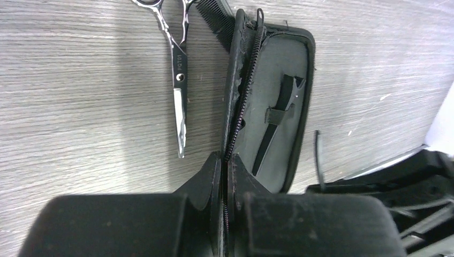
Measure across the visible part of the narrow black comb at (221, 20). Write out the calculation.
True size ≈ 2.3 cm
Edge pixels: (210, 28), (232, 13)
Size in the image = √((232 − 210)² + (28 − 13)²) = 27 px
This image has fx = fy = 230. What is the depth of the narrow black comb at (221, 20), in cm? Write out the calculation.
Distance = focal length × true size / size in the image = 230 × 2.3 / 27 = 19.6 cm
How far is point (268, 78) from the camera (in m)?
0.219
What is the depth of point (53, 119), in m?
0.155
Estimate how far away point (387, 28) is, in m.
0.306
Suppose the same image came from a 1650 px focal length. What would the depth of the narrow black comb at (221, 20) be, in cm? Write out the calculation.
Distance = focal length × true size / size in the image = 1650 × 2.3 / 27 = 140.6 cm
